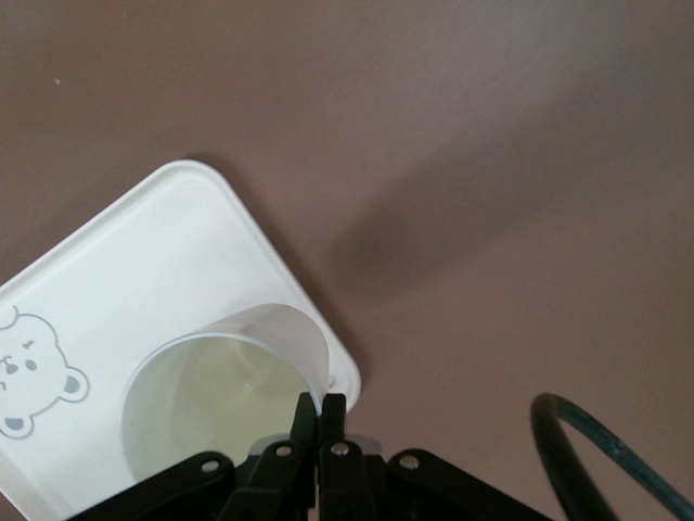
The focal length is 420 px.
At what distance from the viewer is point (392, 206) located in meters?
0.294

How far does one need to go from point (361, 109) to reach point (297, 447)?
22.6cm

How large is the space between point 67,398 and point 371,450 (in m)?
0.311

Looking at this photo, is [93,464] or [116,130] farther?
[93,464]

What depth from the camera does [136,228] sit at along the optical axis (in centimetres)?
29.8

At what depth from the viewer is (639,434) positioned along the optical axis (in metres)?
0.322

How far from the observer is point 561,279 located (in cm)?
29.9

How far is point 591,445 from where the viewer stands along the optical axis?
32.8 cm

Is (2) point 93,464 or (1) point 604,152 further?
(2) point 93,464

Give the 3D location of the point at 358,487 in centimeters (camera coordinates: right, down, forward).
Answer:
(0.2, 5.1, 9.4)

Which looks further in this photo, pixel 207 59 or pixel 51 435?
pixel 51 435

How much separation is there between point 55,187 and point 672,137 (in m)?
0.428

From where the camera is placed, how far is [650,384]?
0.313 meters

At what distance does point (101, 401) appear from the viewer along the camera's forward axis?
328mm

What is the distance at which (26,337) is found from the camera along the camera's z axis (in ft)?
1.042

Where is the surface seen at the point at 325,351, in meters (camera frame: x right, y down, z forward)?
(-0.016, 0.059, 0.279)

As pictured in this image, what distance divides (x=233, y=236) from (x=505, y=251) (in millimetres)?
193
